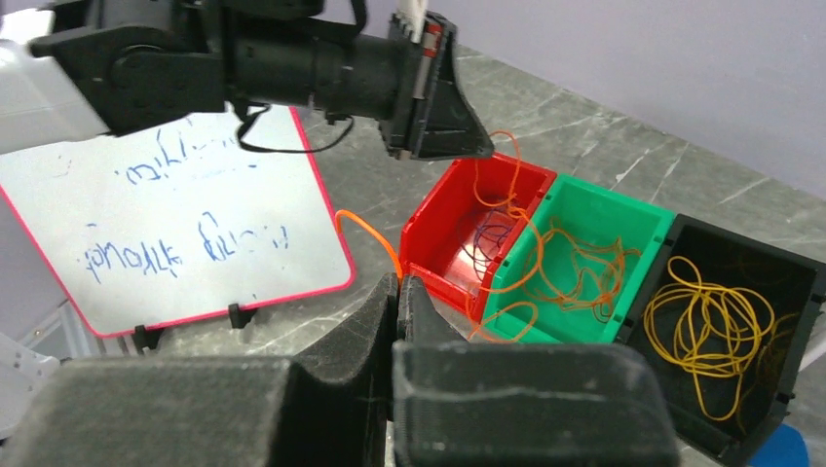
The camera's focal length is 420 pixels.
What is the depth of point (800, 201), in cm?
45.2
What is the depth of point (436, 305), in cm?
50.9
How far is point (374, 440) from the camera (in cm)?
6.1
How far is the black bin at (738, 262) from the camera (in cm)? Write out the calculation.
Real span ≈ 18.2 cm
Edges: (681, 436), (750, 239)
Span in the image = √((750 − 681)² + (436 − 239)²) = 209 px
Distance = focal length × real span / span in the image = 420 × 18.2 / 209 = 36.6 cm
